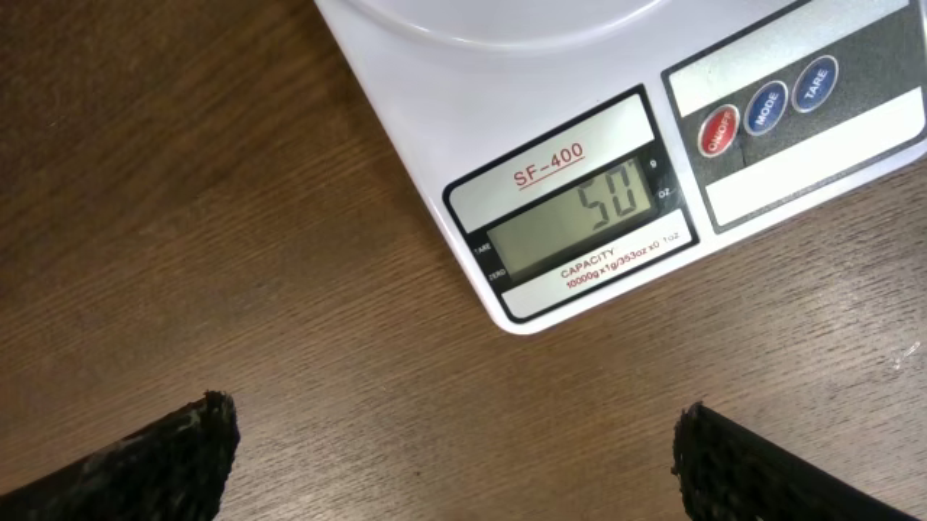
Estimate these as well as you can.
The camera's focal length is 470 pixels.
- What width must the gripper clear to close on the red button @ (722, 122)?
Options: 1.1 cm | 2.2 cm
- 1.1 cm
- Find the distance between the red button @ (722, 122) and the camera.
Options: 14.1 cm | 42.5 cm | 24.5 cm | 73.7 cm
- 14.1 cm
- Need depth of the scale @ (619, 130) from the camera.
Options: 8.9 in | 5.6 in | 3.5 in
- 5.6 in
